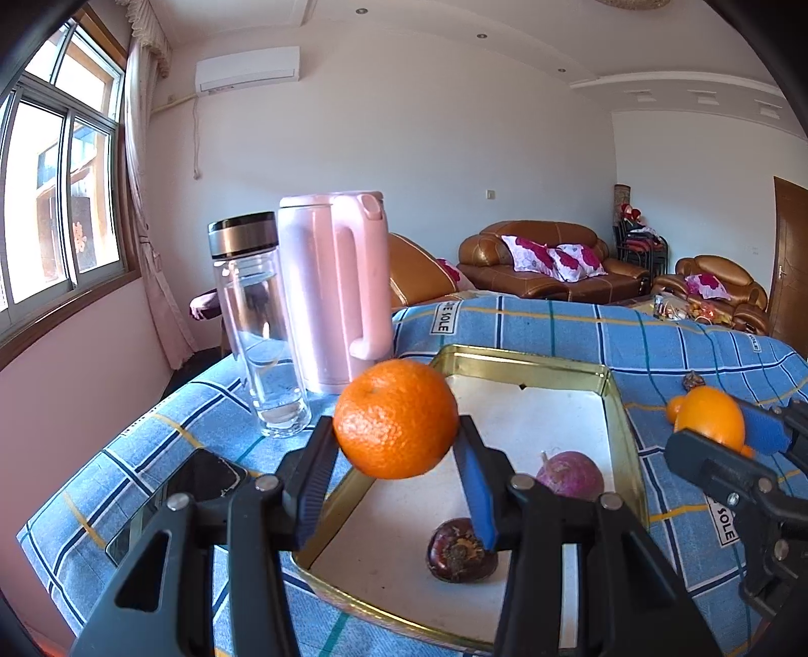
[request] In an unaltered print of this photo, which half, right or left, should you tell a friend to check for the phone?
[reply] left
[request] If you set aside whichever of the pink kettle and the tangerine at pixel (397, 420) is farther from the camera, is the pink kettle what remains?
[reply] no
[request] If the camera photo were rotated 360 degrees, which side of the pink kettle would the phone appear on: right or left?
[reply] left
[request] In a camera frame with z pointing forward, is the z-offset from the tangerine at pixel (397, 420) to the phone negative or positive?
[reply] positive
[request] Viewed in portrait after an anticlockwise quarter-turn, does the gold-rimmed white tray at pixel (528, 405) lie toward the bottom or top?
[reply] top
